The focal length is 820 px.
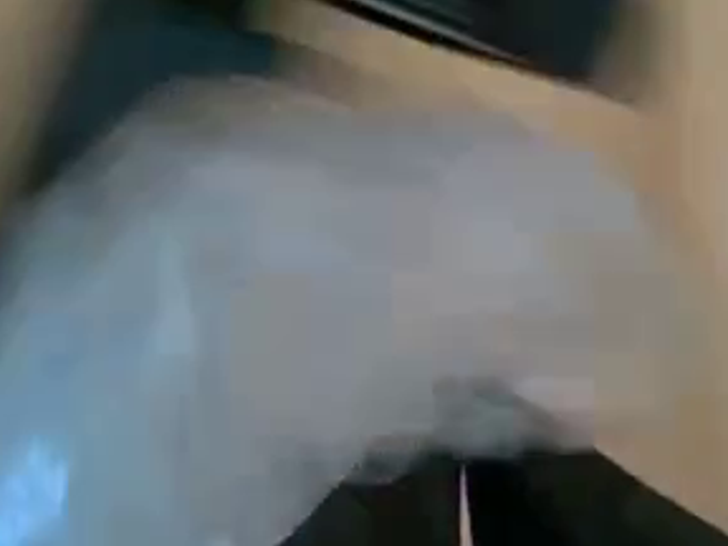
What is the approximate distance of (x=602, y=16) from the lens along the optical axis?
13.5cm

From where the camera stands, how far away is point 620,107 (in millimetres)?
297

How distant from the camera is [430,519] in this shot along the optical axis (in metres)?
0.067

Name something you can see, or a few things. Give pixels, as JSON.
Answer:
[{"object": "bubble wrap", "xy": [473, 428]}]

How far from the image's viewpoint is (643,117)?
0.299 m

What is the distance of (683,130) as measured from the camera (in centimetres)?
30.1

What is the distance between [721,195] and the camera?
299 millimetres
